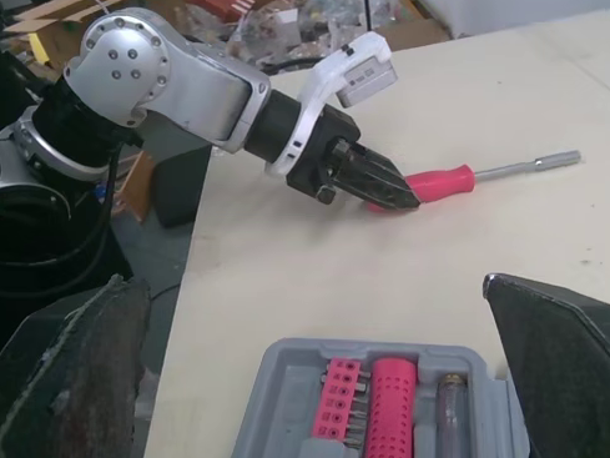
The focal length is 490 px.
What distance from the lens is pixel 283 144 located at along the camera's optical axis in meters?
0.341

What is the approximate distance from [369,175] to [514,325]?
26.8 centimetres

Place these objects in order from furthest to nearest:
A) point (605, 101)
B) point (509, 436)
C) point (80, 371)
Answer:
1. point (605, 101)
2. point (509, 436)
3. point (80, 371)

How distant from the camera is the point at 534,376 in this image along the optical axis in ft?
0.276

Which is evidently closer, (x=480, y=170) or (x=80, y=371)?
(x=80, y=371)

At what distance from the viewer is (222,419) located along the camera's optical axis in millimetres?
266

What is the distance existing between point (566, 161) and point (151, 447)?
1.179 feet

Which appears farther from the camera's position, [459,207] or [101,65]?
[459,207]

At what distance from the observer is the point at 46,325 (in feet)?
0.223

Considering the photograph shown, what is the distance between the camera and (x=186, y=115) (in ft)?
1.078

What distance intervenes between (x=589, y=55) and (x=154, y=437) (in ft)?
1.820

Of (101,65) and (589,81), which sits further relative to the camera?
(589,81)

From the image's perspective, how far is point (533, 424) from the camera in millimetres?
84

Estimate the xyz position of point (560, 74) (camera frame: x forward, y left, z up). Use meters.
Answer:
(0.510, -0.260, 0.157)

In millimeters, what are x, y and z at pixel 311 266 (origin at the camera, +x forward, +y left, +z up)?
(353, -4, -27)

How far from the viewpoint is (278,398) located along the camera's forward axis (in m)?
0.264

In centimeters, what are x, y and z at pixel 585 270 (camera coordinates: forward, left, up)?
(30.5, -17.2, -2.5)

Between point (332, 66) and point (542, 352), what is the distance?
0.933 feet

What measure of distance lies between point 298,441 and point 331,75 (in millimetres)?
227

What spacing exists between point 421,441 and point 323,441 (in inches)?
1.78

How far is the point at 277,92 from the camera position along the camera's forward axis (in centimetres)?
34.5

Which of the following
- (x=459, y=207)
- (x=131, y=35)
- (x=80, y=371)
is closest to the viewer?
(x=80, y=371)

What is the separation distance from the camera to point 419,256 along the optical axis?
34.1 cm
